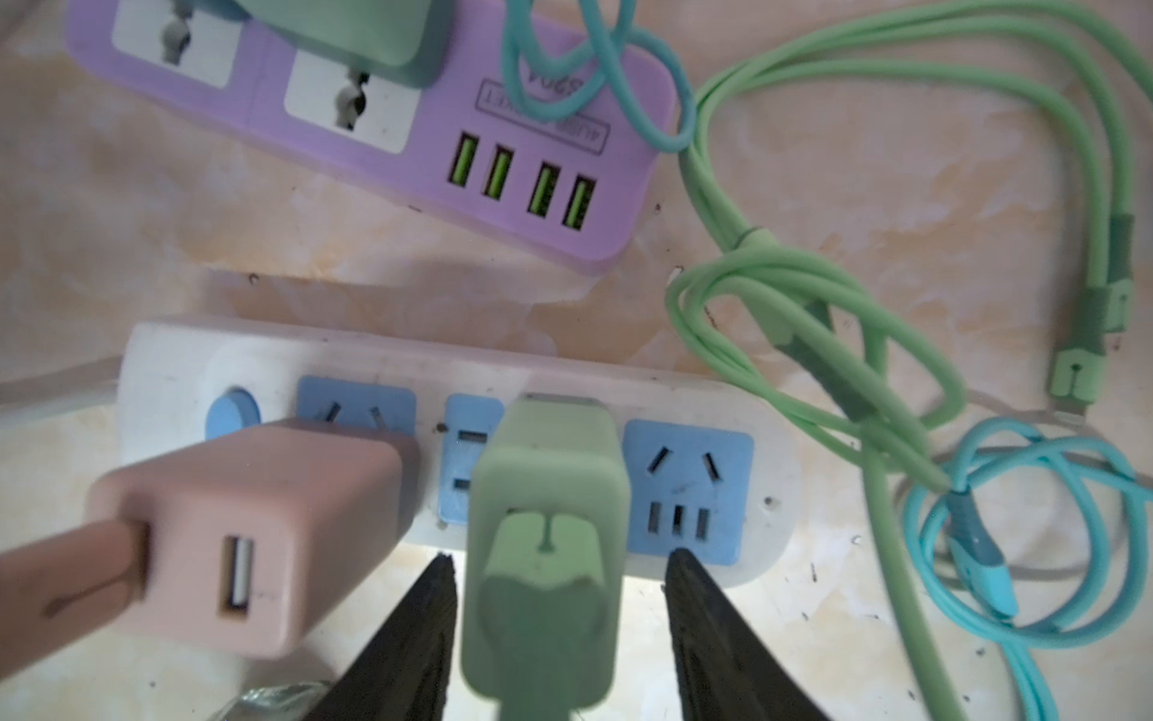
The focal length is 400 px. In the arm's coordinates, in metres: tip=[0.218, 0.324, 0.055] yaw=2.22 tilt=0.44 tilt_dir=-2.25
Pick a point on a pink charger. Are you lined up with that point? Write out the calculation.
Pink charger: pixel (262, 518)
Where the gripper would land: (555, 573)
Error right in the picture ≈ -0.044 m
Error up in the picture ≈ 0.025 m
Picture right, in the arm's axes = (cos(yaw), sin(yaw)) = (cos(2.22), sin(2.22)) = (-0.605, 0.797)
Picture up, in the arm's axes = (-sin(yaw), cos(yaw)) = (-0.797, -0.605)
Move = error right · picture right + error up · picture up = -0.044 · (-0.605, 0.797) + 0.025 · (-0.797, -0.605) = (0.007, -0.050) m
Goal = tip + move = (0.218, 0.324) + (0.007, -0.050) = (0.225, 0.274) m
Distance to move = √(0.007² + (-0.050)²) = 0.050 m
Lined up (within 0.02 m)? 0.050 ≥ 0.02, so no
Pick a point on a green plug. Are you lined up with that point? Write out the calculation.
Green plug: pixel (541, 500)
Where the gripper would land: (555, 573)
Error right in the picture ≈ 0.001 m
Error up in the picture ≈ 0.026 m
Picture right, in the arm's axes = (cos(yaw), sin(yaw)) = (cos(2.22), sin(2.22)) = (-0.605, 0.797)
Picture up, in the arm's axes = (-sin(yaw), cos(yaw)) = (-0.797, -0.605)
Move = error right · picture right + error up · picture up = 0.001 · (-0.605, 0.797) + 0.026 · (-0.797, -0.605) = (-0.021, -0.015) m
Goal = tip + move = (0.218, 0.324) + (-0.021, -0.015) = (0.197, 0.309) m
Distance to move = √((-0.021)² + (-0.015)²) = 0.026 m
Lined up (within 0.02 m)? 0.026 ≥ 0.02, so no
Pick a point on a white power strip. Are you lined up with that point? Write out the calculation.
White power strip: pixel (187, 355)
Where the gripper would land: (555, 573)
Error right in the picture ≈ -0.103 m
Error up in the picture ≈ 0.046 m
Picture right, in the arm's axes = (cos(yaw), sin(yaw)) = (cos(2.22), sin(2.22)) = (-0.605, 0.797)
Picture up, in the arm's axes = (-sin(yaw), cos(yaw)) = (-0.797, -0.605)
Move = error right · picture right + error up · picture up = -0.103 · (-0.605, 0.797) + 0.046 · (-0.797, -0.605) = (0.026, -0.110) m
Goal = tip + move = (0.218, 0.324) + (0.026, -0.110) = (0.244, 0.214) m
Distance to move = √(0.026² + (-0.110)²) = 0.113 m
Lined up (within 0.02 m)? 0.113 ≥ 0.02, so no
